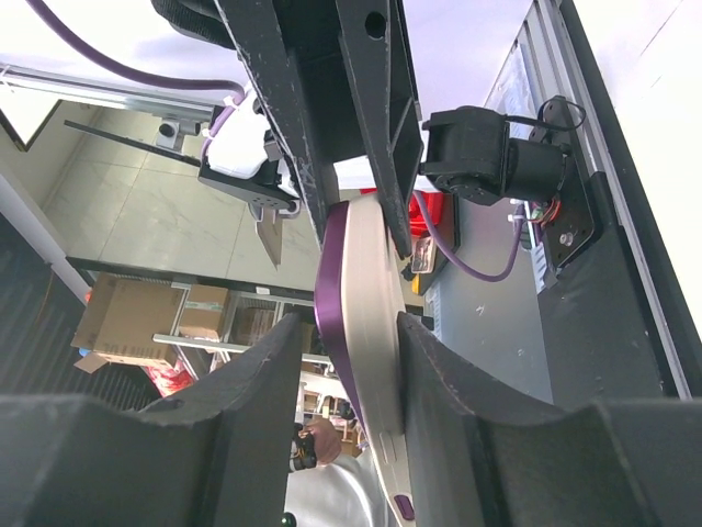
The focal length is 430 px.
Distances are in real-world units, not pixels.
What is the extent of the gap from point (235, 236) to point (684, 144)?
2.855 metres

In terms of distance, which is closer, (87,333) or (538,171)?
(538,171)

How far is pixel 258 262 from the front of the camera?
288.3cm

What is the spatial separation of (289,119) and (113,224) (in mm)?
3268

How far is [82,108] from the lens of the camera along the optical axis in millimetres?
3257

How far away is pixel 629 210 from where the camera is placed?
1.165 ft

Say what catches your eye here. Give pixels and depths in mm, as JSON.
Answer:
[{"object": "phone", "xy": [362, 296], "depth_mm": 124}]

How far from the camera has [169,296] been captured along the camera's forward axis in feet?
9.339

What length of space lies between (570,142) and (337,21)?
14.29 inches

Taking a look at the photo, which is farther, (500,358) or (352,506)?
(352,506)

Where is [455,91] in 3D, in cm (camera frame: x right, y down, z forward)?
(18.0, -30.8, 74.0)

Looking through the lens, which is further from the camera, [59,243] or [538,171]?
[59,243]

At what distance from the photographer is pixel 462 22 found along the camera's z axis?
0.639 metres

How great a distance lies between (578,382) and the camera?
14.85 inches

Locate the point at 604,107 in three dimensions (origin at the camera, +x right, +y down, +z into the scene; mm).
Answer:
(243, -155, 406)

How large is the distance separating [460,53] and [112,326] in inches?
110.39

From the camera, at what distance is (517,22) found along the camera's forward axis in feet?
2.072

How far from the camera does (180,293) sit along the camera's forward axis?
2.863m
